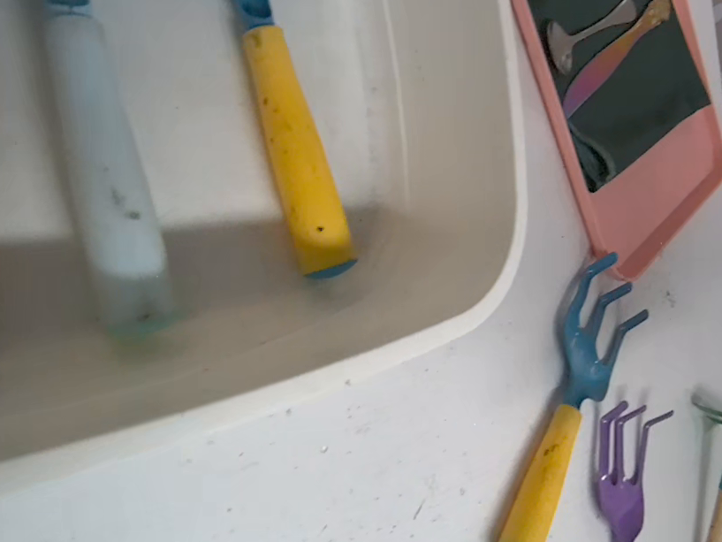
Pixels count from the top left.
Query: What depth would a depth sensor at the camera report for the spot at pixel (x=326, y=5)?
Result: 0.307 meters
Query: Which lies at the greater depth: the spot at pixel (x=35, y=320) or the spot at pixel (x=601, y=249)?
Result: the spot at pixel (x=601, y=249)
Query: Could you work out the distance between the spot at pixel (x=661, y=287) and the spot at pixel (x=35, y=320)?
Result: 0.449 meters
Query: Say the depth of the spot at pixel (x=515, y=475).
Result: 0.352 meters
Query: The spot at pixel (x=658, y=398) is how far from the camera?
Result: 0.460 meters
